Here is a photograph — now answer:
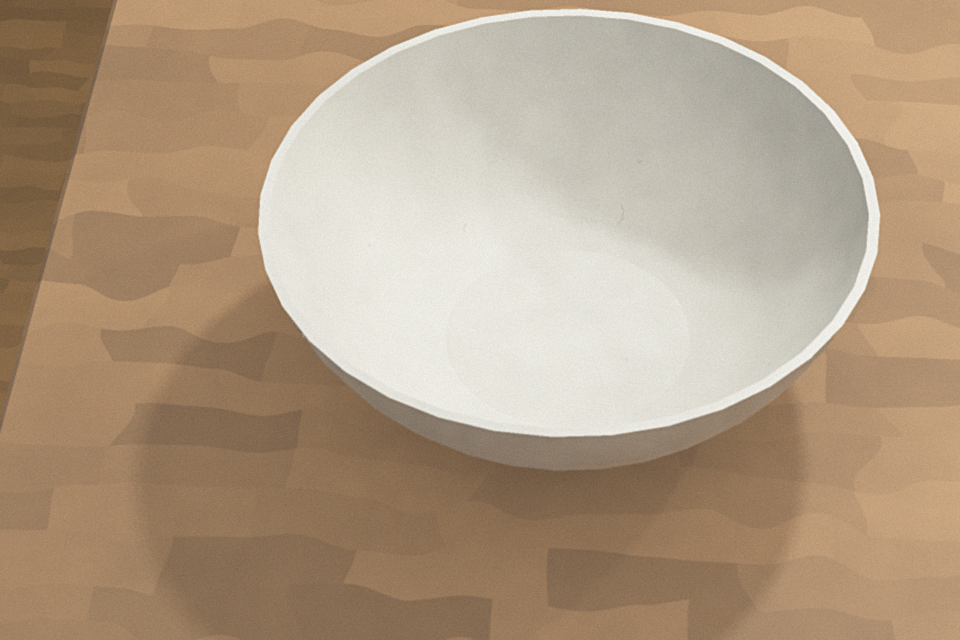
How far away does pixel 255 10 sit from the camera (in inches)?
35.33

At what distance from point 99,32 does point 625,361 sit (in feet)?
5.156

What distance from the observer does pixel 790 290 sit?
2.510 feet

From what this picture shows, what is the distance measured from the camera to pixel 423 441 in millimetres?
756

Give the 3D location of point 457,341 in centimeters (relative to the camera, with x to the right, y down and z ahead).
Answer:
(-0.7, 0.6, 77.8)

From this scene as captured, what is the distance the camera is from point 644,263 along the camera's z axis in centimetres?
79.9

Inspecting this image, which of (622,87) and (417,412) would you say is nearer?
(417,412)

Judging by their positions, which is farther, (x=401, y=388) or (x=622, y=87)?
(x=622, y=87)

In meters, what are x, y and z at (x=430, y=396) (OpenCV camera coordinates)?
(-0.015, 0.023, 0.759)

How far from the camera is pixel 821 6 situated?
35.12 inches

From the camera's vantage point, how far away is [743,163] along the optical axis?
792 millimetres

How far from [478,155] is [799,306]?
0.386ft

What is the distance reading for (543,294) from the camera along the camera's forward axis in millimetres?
792

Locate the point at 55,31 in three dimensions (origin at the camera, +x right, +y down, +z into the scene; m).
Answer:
(-0.374, -0.254, 2.275)

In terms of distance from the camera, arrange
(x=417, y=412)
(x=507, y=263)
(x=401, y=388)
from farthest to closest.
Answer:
1. (x=507, y=263)
2. (x=401, y=388)
3. (x=417, y=412)

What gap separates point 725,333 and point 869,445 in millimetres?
57

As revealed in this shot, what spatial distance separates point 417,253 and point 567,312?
0.050 metres

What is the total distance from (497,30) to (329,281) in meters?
0.100

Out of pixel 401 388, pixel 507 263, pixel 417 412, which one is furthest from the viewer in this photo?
pixel 507 263

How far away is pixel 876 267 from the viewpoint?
802 millimetres

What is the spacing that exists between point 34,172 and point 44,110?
0.257ft

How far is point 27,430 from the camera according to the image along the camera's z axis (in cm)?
76.2
